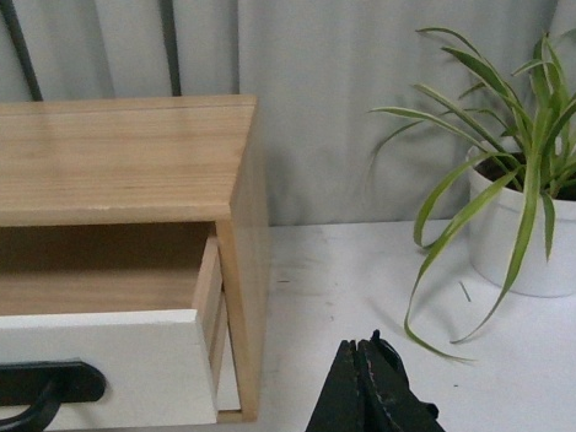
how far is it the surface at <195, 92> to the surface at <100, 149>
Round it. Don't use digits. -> twenty-one centimetres
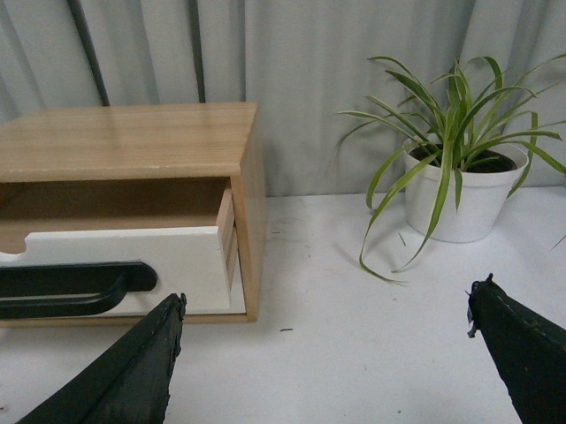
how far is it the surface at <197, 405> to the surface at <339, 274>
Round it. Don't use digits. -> twenty-six centimetres
